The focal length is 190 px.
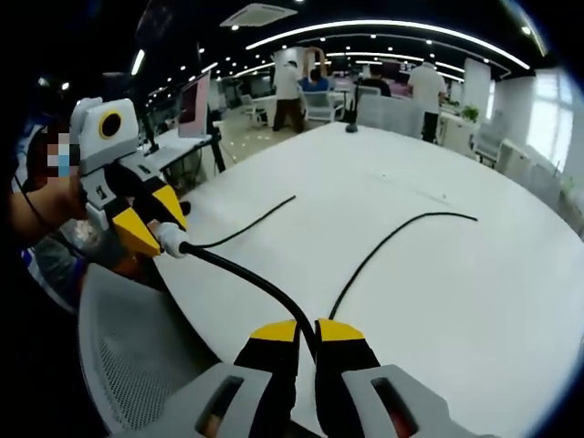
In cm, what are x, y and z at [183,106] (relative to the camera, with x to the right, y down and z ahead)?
(-49.5, -50.9, 58.4)

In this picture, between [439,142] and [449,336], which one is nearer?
[449,336]

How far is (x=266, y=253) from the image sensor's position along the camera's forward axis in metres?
0.36

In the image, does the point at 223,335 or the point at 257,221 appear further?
the point at 257,221

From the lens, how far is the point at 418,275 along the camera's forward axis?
288 millimetres

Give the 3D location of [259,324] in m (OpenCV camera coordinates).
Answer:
(-0.061, 0.145, 0.255)

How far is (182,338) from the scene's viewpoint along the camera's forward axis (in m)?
0.24

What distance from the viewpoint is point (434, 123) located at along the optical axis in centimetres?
209.2

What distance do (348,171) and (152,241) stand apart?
563mm

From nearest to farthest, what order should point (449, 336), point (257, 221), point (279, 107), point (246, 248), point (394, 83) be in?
point (449, 336) < point (246, 248) < point (257, 221) < point (394, 83) < point (279, 107)

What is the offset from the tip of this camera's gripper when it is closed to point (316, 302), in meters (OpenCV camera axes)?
(0.019, 0.054, 0.152)

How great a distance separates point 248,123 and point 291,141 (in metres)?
3.90

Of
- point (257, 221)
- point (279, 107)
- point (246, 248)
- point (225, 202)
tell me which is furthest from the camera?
point (279, 107)

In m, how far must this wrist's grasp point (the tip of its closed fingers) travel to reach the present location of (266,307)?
0.17

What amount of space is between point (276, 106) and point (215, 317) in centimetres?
393.9

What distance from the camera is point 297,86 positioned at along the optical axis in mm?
2788

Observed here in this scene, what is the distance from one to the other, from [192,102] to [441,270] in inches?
35.51

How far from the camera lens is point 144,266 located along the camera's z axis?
36.6 centimetres

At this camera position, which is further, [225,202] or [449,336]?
[225,202]

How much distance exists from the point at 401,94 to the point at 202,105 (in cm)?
315.6

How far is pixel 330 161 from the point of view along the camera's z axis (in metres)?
0.64

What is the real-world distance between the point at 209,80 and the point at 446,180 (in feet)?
2.81

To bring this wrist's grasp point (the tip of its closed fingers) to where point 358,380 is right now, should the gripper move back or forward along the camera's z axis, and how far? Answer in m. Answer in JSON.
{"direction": "back", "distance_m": 0.078}

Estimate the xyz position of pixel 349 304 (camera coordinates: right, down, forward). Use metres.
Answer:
(0.074, 0.117, 0.269)

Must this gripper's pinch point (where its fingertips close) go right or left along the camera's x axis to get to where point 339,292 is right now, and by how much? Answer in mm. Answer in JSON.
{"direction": "right", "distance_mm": 57}

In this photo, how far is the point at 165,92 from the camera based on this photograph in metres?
3.25

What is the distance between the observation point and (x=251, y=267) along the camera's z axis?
1.100 ft
